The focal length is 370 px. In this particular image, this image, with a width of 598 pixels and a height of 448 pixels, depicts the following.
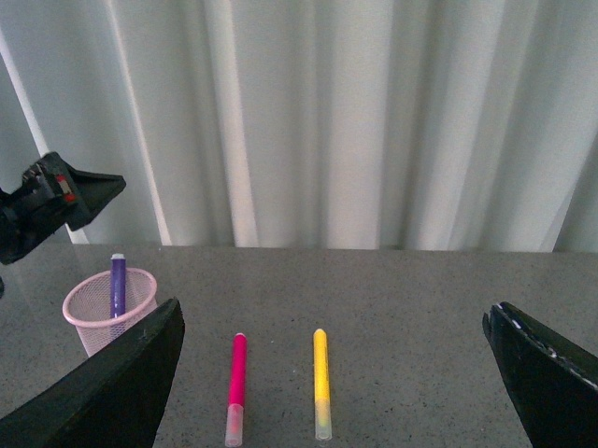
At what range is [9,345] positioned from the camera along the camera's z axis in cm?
46.1

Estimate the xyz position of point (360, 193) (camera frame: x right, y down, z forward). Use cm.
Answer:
(9.9, -5.7, 60.9)

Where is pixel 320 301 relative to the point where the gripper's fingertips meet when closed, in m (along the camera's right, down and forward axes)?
(0.021, 0.081, 0.426)

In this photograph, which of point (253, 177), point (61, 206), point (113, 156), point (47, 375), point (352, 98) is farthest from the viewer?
point (113, 156)

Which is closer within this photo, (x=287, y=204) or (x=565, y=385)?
(x=565, y=385)

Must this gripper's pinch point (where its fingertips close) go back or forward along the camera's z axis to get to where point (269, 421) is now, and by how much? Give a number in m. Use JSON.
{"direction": "forward", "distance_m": 0.267}

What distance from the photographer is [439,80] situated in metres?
0.540

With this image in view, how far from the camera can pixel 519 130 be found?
58.0 cm

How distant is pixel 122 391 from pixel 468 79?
570 millimetres

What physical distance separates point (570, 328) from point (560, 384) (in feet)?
1.679

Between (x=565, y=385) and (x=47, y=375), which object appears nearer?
(x=565, y=385)

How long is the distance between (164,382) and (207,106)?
0.557m

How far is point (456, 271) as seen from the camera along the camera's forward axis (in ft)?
1.925

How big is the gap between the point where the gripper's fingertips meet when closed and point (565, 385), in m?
0.053

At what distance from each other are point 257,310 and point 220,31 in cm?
37.8

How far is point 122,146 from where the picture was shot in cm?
63.1

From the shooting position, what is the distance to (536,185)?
594mm

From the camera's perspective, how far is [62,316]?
19.95 inches

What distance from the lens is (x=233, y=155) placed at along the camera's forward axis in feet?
1.888

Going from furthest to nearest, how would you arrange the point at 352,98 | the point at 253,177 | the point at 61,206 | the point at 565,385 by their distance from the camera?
1. the point at 253,177
2. the point at 352,98
3. the point at 61,206
4. the point at 565,385

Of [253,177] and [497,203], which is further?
[497,203]

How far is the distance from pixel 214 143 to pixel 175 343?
0.558 meters

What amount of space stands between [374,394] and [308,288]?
0.194 metres

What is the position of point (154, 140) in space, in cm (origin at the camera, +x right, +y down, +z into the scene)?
(-21.7, -13.2, 55.6)

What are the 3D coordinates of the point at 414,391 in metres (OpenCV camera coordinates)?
(0.123, 0.175, 0.396)

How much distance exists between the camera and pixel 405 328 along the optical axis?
0.480 m

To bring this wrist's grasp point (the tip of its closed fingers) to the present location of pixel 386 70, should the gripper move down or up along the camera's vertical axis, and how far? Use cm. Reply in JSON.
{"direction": "up", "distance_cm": 23.8}
